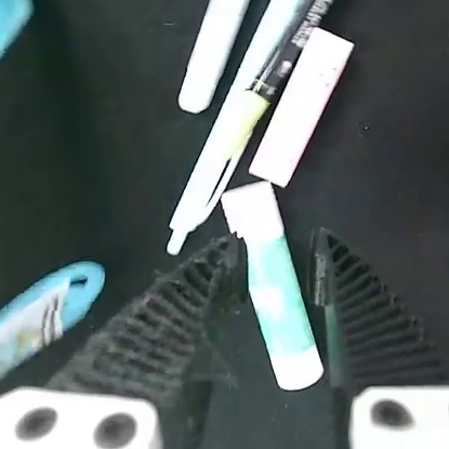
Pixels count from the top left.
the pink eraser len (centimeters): 6.1
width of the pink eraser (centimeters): 1.7
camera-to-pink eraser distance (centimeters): 18.8
